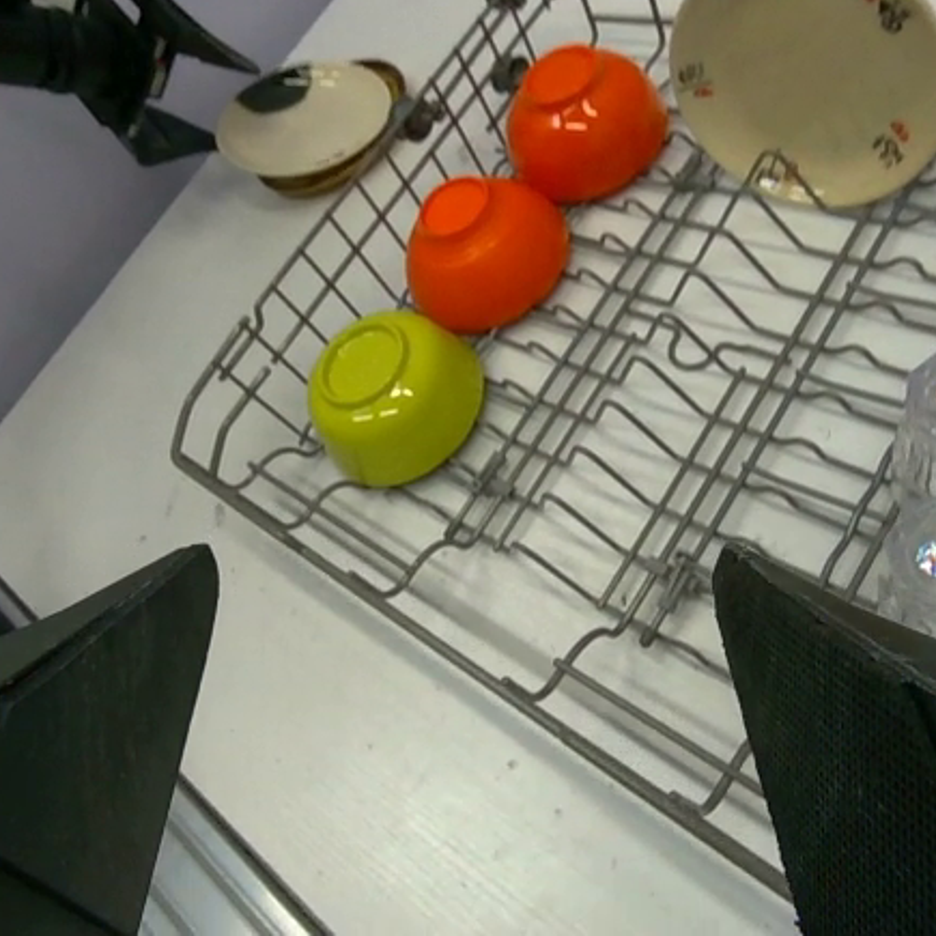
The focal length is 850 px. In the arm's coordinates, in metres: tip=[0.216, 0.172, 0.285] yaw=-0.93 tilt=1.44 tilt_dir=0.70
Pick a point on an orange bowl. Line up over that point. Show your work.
Orange bowl: at (586, 119)
Going straight down, the gripper lands at: (747, 775)
Error right in the picture: about -0.023 m
Error up in the picture: about 0.379 m
Picture right, in the arm's axes = (cos(yaw), sin(yaw)) = (cos(-0.93), sin(-0.93)) = (0.598, -0.802)
Picture up, in the arm's axes = (-sin(yaw), cos(yaw)) = (0.802, 0.598)
Move = error right * picture right + error up * picture up = -0.023 * (0.598, -0.802) + 0.379 * (0.802, 0.598) = (0.290, 0.245) m
Goal = tip + move = (0.216, 0.172) + (0.290, 0.245) = (0.506, 0.417) m
Length of the move = sqrt(0.290^2 + 0.245^2) = 0.380 m
Lined up to begin with (within 0.02 m)? 0.380 >= 0.02, so no
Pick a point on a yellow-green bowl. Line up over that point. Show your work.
Yellow-green bowl: at (394, 388)
Going straight down, the gripper lands at: (747, 775)
Error right in the picture: about -0.149 m
Error up in the picture: about 0.211 m
Picture right, in the arm's axes = (cos(yaw), sin(yaw)) = (cos(-0.93), sin(-0.93)) = (0.598, -0.802)
Picture up, in the arm's axes = (-sin(yaw), cos(yaw)) = (0.802, 0.598)
Move = error right * picture right + error up * picture up = -0.149 * (0.598, -0.802) + 0.211 * (0.802, 0.598) = (0.080, 0.246) m
Goal = tip + move = (0.216, 0.172) + (0.080, 0.246) = (0.296, 0.418) m
Length of the move = sqrt(0.080^2 + 0.246^2) = 0.259 m
Lined up to begin with (within 0.02 m)? 0.259 >= 0.02, so no
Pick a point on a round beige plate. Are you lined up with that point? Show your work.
Round beige plate: at (810, 54)
Going straight down, the gripper lands at: (747, 775)
Error right in the picture: about 0.105 m
Error up in the picture: about 0.331 m
Picture right, in the arm's axes = (cos(yaw), sin(yaw)) = (cos(-0.93), sin(-0.93)) = (0.598, -0.802)
Picture up, in the arm's axes = (-sin(yaw), cos(yaw)) = (0.802, 0.598)
Move = error right * picture right + error up * picture up = 0.105 * (0.598, -0.802) + 0.331 * (0.802, 0.598) = (0.328, 0.114) m
Goal = tip + move = (0.216, 0.172) + (0.328, 0.114) = (0.544, 0.286) m
Length of the move = sqrt(0.328^2 + 0.114^2) = 0.347 m
Lined up (within 0.02 m)? 0.347 >= 0.02, so no
